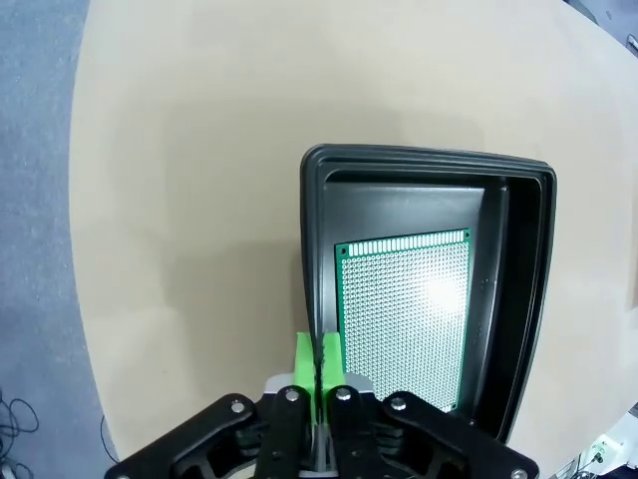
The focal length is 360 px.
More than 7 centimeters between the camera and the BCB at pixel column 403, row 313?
Yes
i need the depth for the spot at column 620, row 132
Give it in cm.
30
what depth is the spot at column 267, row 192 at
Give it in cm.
19
